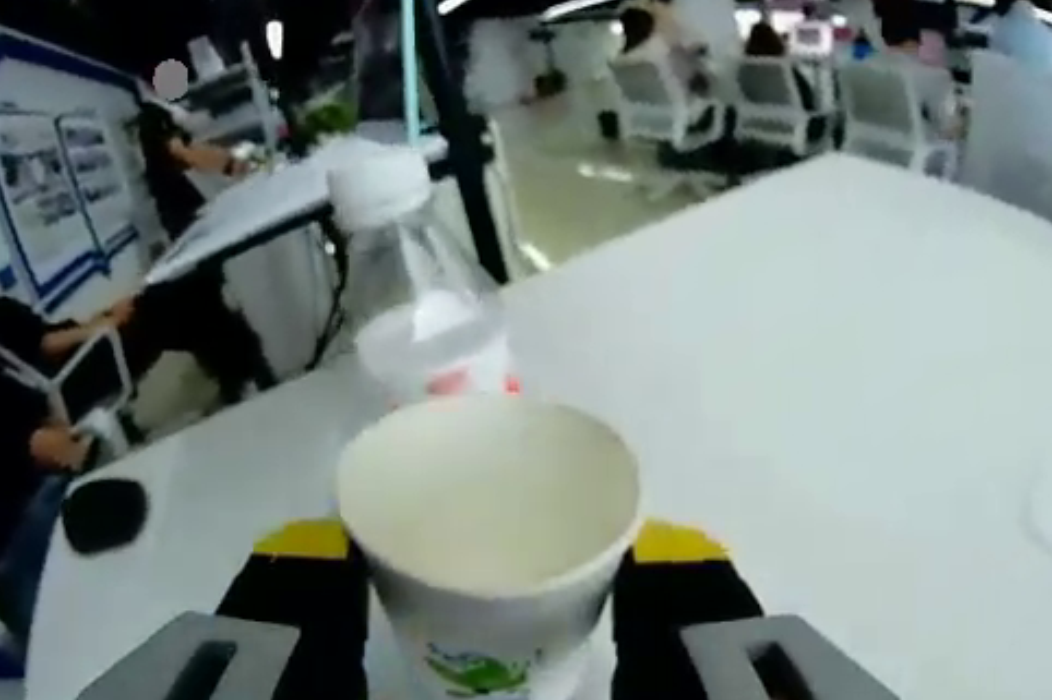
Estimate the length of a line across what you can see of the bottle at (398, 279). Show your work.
True size: about 4.7 cm
Endpoints: (344, 291), (474, 263)
Size in the image = sqrt((474 - 344)^2 + (291 - 263)^2) = 133 px
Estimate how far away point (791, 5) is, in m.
1.97
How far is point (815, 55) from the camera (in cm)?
205.5
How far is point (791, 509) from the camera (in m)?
0.17
